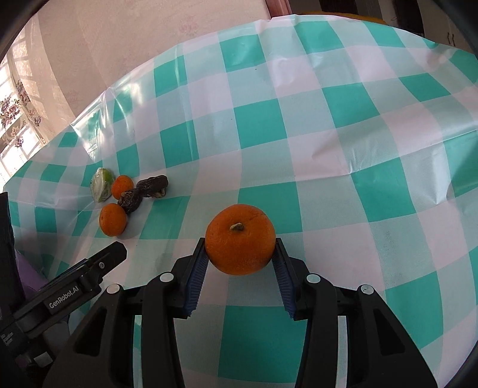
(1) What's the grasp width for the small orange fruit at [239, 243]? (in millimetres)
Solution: 41 mm
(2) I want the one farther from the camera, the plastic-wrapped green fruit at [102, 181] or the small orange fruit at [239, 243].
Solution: the plastic-wrapped green fruit
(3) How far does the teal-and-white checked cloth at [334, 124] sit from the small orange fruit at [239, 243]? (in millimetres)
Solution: 167 mm
